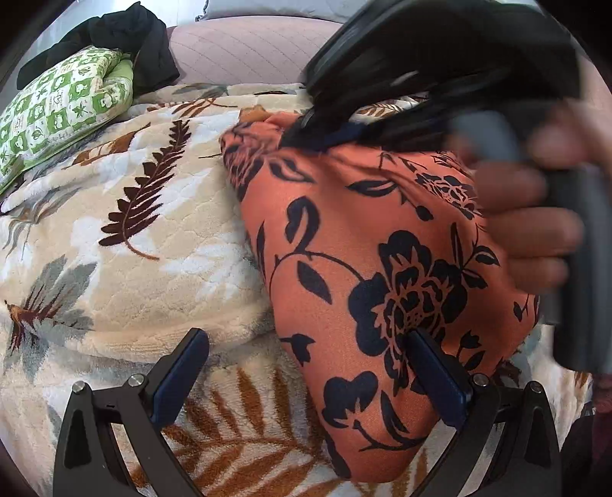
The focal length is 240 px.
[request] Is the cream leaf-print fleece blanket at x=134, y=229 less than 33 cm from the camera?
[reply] Yes
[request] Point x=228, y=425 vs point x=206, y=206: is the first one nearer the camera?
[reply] Yes
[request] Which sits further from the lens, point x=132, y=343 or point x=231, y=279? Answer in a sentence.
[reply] Comparing how far point x=231, y=279 and point x=132, y=343 are from the camera, the farther is point x=231, y=279.
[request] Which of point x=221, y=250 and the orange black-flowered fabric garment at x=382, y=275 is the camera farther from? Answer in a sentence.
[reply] Of point x=221, y=250 and the orange black-flowered fabric garment at x=382, y=275, the more distant from the viewpoint is point x=221, y=250.
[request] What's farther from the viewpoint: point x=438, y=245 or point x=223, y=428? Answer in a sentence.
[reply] Comparing point x=438, y=245 with point x=223, y=428, the object at greater depth is point x=438, y=245.
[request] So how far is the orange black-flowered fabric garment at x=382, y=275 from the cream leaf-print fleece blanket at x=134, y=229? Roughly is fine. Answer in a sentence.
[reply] The distance of the orange black-flowered fabric garment at x=382, y=275 from the cream leaf-print fleece blanket at x=134, y=229 is about 19 cm.
